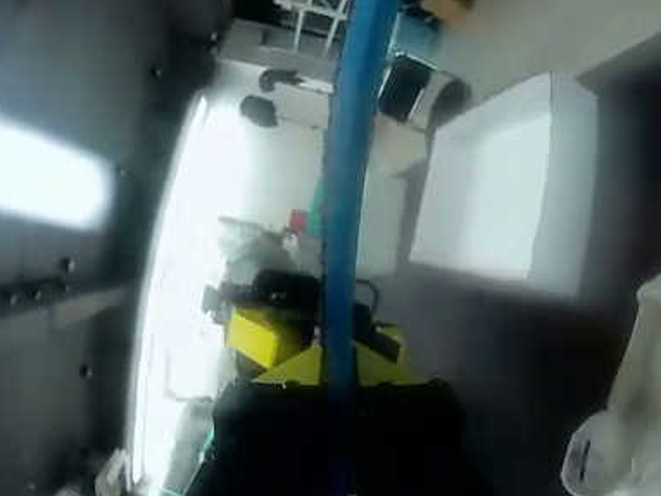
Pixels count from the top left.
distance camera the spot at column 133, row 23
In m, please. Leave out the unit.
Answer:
2.87
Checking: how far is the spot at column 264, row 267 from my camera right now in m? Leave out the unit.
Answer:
0.37
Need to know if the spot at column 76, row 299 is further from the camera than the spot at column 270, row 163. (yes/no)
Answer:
No
